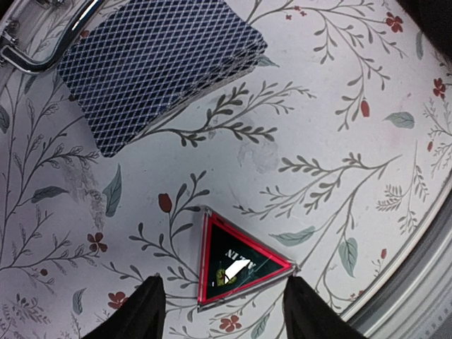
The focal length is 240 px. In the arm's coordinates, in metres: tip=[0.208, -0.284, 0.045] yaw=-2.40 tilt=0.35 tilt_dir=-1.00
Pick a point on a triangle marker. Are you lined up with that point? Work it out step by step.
Triangle marker: at (236, 263)
Going straight down, the gripper lands at: (220, 251)
Error right in the image ≈ 0.009 m
Error up in the image ≈ -0.008 m
Image right, in the arm's axes = (cos(yaw), sin(yaw)) = (cos(-2.40), sin(-2.40)) = (-0.737, -0.675)
Image up, in the arm's axes = (-sin(yaw), cos(yaw)) = (0.675, -0.737)
Move = error right × image right + error up × image up = 0.009 × (-0.737, -0.675) + (-0.008) × (0.675, -0.737) = (-0.012, 0.000) m
New position = tip + move = (0.208, -0.284) + (-0.012, 0.000) = (0.196, -0.284) m
Distance to move = √((-0.012)² + 0.000²) = 0.012 m
Lined up (within 0.02 m)? 0.012 < 0.02, so yes
